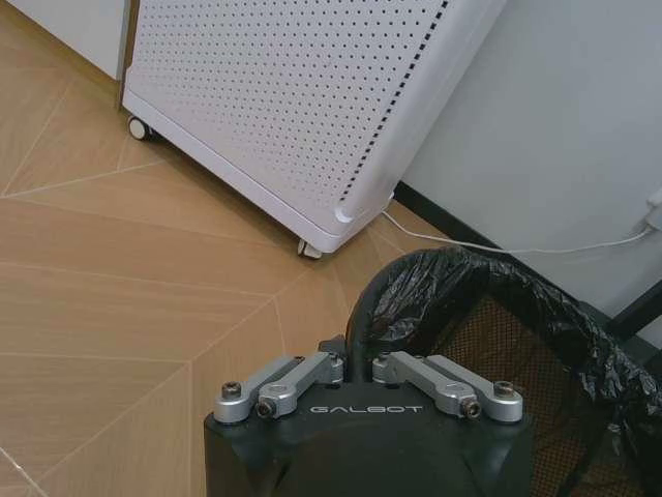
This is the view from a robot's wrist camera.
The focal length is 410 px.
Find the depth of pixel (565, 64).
Maybe 0.904 m.

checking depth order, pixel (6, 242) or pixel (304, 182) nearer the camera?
Pixel (6, 242) is in front.

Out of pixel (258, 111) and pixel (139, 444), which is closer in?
Pixel (139, 444), it seems.

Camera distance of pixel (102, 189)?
I'd say 0.721 m.

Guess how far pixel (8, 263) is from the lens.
It's 0.539 m away.

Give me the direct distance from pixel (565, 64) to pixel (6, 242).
About 1.111 m.

